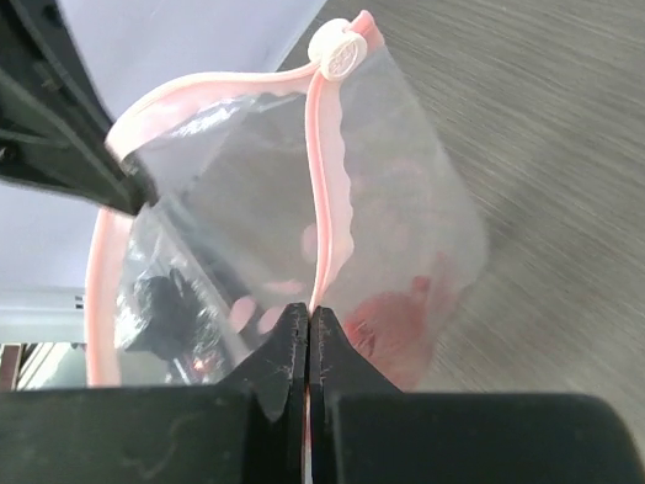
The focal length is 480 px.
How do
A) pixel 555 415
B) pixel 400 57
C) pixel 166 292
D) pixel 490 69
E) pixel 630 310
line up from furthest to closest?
1. pixel 400 57
2. pixel 490 69
3. pixel 630 310
4. pixel 166 292
5. pixel 555 415

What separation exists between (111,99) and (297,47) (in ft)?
0.957

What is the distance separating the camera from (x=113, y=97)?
717mm

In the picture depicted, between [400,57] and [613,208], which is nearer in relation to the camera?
[613,208]

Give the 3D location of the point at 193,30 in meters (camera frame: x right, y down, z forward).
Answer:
(-0.193, -0.317, 0.726)

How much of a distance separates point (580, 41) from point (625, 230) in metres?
0.213

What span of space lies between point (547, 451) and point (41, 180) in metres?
0.231

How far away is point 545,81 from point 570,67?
27mm

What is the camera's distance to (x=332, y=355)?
0.319 ft

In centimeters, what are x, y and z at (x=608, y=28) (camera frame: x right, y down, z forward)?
(29.2, -21.7, 49.4)

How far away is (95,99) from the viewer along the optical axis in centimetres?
19.4

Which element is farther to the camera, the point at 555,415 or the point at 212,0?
the point at 212,0

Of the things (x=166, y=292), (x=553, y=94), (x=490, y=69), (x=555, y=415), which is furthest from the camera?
(x=490, y=69)

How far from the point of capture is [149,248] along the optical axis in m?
0.211

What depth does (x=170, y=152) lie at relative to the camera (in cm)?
20.0

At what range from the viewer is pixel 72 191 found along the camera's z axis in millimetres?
206

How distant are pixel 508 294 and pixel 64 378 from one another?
0.784m

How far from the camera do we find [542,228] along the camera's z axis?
47.8 centimetres

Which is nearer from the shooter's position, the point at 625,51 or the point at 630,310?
the point at 630,310

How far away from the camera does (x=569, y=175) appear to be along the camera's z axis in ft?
1.564

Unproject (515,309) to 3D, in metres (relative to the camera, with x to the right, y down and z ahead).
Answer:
(0.189, 0.067, 0.471)

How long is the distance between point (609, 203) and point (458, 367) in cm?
21.2

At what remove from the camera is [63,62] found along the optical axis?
0.191 m
